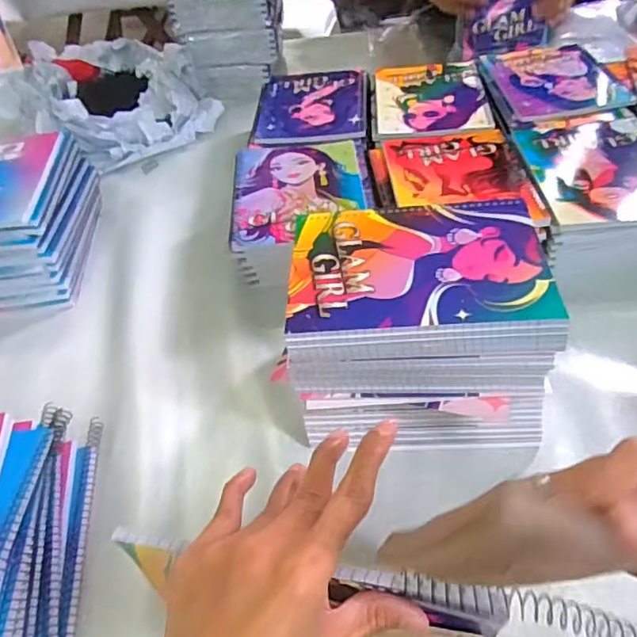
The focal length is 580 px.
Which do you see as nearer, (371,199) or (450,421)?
(450,421)

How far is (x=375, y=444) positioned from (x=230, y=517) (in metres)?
0.084

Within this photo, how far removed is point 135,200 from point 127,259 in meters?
0.153

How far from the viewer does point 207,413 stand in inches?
21.27

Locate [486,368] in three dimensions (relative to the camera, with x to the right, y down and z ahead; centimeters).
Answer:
(12.7, 3.7, 43.6)

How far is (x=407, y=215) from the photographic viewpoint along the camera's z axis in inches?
19.62

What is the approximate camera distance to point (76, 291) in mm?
685

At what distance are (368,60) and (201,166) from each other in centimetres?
50.2

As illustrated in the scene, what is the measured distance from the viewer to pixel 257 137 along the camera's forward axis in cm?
78.3

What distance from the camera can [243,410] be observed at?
55.0 cm

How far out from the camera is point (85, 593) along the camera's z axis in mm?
432

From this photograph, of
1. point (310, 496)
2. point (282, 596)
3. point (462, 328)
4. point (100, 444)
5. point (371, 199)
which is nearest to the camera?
point (282, 596)

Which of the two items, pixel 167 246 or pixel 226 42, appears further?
pixel 226 42

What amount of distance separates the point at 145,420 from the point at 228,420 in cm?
8.0

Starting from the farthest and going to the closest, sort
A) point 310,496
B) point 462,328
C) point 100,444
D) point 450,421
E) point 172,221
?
1. point 172,221
2. point 100,444
3. point 450,421
4. point 462,328
5. point 310,496

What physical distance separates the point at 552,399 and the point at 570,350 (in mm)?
60

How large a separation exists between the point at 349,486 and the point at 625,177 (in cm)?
52.7

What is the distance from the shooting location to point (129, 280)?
0.689 meters

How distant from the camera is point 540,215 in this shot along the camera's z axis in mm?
593

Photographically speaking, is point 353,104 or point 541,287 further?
point 353,104

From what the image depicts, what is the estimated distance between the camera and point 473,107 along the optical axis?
77.2cm

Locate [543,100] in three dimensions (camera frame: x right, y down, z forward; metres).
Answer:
(0.302, -0.292, 0.770)

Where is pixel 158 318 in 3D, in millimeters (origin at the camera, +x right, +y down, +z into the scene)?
(-179, 0, 643)
